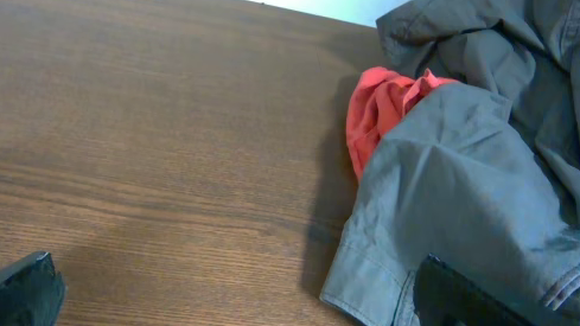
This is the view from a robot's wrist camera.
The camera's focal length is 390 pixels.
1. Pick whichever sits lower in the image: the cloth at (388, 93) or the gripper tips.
the gripper tips
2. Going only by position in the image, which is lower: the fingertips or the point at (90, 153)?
the fingertips
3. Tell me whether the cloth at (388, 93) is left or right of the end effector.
right
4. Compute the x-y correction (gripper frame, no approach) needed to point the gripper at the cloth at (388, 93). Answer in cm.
13.8 right and 4.2 down
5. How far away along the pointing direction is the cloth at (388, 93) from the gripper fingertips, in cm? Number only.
26.6
